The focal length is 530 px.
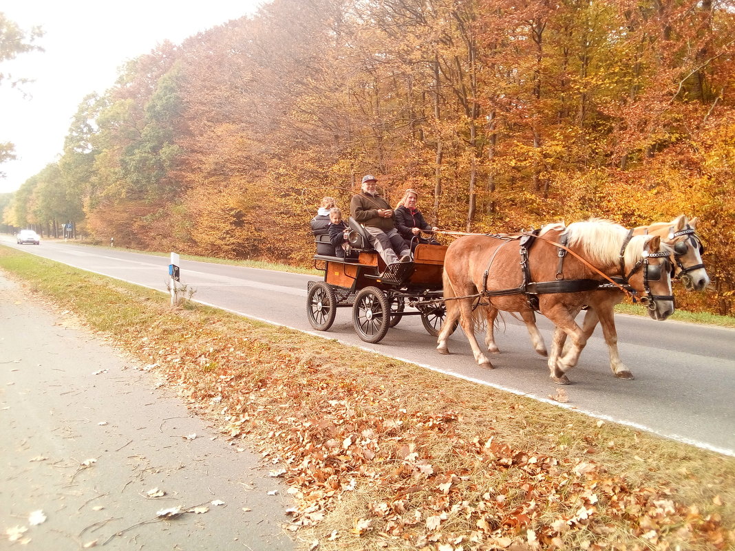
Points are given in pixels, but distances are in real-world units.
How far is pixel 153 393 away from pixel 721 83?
1738cm

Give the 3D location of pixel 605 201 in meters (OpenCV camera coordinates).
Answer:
(6.24, -1.93, 13.77)

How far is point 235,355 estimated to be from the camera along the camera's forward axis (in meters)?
6.97

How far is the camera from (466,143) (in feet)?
60.1

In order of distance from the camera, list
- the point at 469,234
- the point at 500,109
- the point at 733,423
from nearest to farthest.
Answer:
the point at 733,423
the point at 469,234
the point at 500,109

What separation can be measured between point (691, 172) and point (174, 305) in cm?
1222

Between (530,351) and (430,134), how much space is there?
12499 mm

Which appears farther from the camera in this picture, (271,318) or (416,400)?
(271,318)

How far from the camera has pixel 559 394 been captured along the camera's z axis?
17.4ft

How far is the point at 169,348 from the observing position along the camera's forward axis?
765 centimetres

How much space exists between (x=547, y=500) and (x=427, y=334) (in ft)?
18.4

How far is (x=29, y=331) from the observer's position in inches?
351

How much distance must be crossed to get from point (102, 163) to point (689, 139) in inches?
1904

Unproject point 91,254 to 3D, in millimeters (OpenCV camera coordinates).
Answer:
(-16584, -1284, 31656)

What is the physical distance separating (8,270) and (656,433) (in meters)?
22.2

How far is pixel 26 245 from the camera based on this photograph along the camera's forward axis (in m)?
45.9

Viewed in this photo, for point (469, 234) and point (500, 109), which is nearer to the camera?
point (469, 234)

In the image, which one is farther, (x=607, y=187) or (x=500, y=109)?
(x=500, y=109)

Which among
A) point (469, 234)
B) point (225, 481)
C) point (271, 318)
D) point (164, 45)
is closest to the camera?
point (225, 481)

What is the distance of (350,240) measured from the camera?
840 centimetres

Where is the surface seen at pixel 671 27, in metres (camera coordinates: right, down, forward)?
(8.95, -7.32, 15.50)

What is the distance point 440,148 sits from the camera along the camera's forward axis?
18.2 m

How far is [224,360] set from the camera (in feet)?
22.3
